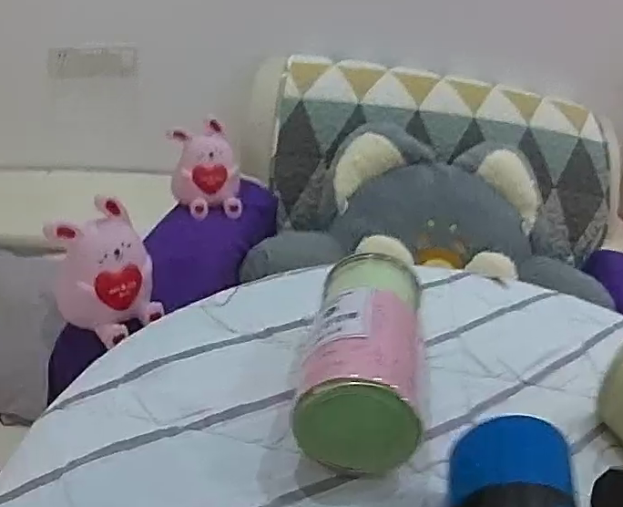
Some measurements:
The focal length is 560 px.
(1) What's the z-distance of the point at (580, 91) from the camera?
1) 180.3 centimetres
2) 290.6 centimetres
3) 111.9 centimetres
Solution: 3
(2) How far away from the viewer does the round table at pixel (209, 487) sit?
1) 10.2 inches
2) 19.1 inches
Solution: 1
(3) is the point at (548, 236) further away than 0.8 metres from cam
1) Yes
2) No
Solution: 1
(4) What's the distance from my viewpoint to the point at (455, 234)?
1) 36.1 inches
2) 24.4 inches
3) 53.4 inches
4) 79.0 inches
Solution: 1
